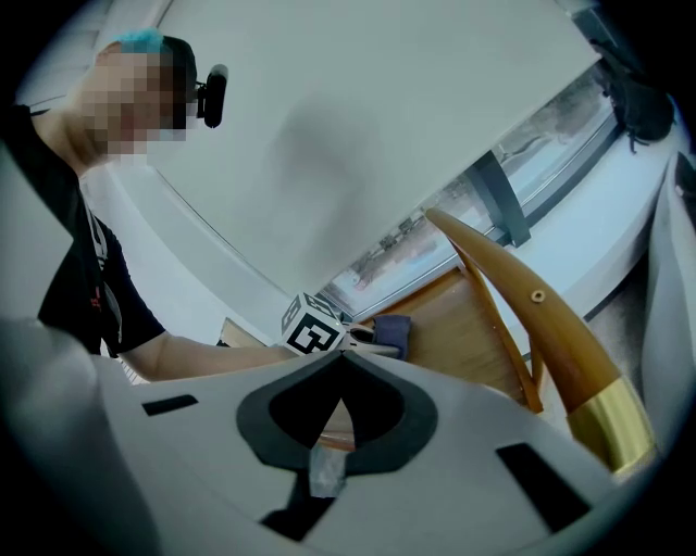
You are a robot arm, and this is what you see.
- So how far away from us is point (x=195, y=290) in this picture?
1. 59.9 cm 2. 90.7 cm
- 1
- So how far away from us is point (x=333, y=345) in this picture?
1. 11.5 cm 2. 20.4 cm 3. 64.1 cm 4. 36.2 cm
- 2
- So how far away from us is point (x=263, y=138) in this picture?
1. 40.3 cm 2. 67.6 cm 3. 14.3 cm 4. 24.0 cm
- 1
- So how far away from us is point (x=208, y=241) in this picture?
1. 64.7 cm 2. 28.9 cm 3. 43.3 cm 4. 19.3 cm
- 1
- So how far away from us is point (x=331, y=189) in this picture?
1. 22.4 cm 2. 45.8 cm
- 2
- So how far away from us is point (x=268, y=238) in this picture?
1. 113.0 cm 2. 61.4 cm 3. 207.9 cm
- 2
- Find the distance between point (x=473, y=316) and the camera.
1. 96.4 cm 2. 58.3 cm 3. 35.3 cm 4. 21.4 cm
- 4
